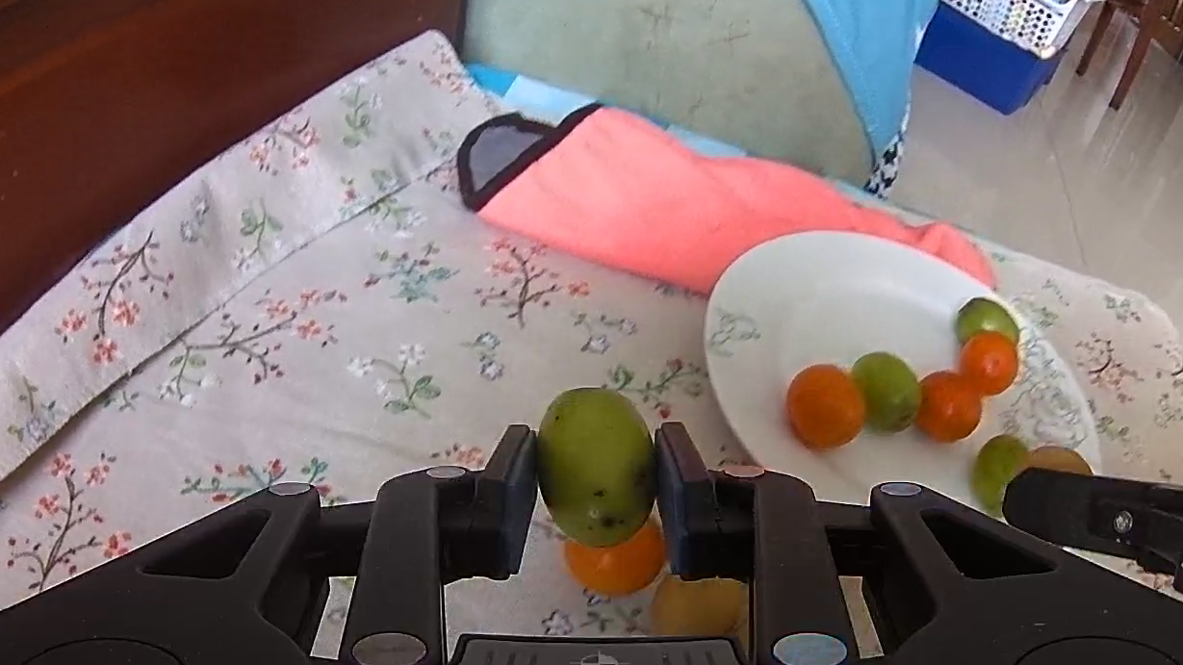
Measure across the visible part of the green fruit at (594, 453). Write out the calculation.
Physical size ≈ 3.2 cm
Opposite edges: (592, 388), (598, 545)
Apparent size = √((598 - 592)² + (545 - 388)²) = 157 px
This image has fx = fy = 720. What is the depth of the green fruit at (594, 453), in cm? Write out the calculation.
Distance = focal length × physical size / apparent size = 720 × 3.2 / 157 = 14.7 cm
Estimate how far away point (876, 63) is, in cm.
42.1
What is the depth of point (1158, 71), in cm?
292.1
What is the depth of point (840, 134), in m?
0.46
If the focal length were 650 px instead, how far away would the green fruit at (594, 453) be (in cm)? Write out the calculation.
Distance = focal length × physical size / apparent size = 650 × 3.2 / 157 = 13.2 cm
